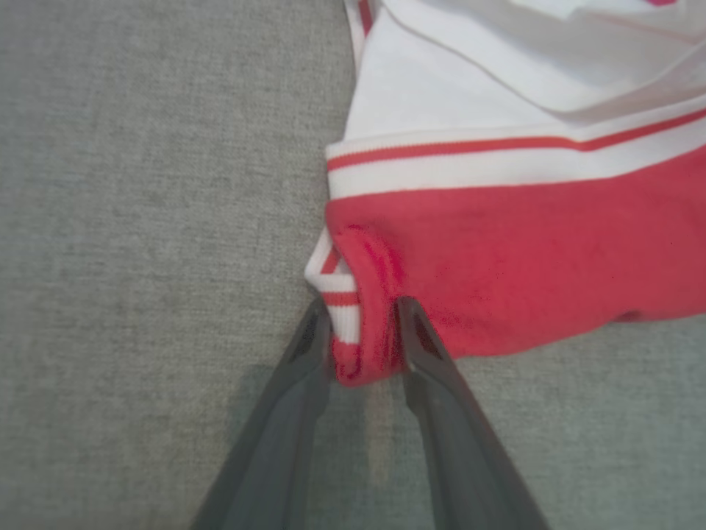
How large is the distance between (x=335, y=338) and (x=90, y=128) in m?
0.091

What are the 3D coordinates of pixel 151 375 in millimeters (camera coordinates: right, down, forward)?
(-50, 27, 90)

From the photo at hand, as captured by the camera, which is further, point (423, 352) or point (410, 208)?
point (410, 208)

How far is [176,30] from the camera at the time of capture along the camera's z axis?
11.8cm

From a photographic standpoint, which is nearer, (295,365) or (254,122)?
(295,365)

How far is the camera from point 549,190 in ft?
0.351

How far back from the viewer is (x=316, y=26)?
0.415 feet

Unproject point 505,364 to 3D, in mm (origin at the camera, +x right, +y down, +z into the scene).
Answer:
(46, 30, 104)

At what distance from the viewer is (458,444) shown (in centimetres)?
5.8

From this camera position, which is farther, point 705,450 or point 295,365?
point 705,450

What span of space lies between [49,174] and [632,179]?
0.562ft

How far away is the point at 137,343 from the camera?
0.091 m

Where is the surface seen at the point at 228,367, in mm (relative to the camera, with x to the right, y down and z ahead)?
(-32, 26, 93)

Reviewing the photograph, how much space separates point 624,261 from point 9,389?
167 mm

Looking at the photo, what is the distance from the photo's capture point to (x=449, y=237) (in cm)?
10.1

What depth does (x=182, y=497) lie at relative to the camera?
84 mm

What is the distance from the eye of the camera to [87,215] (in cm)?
9.8

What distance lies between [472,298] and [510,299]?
0.011m

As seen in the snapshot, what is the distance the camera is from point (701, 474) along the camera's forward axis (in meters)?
0.109

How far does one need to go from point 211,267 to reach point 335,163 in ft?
0.146

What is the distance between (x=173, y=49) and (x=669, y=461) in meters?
0.209
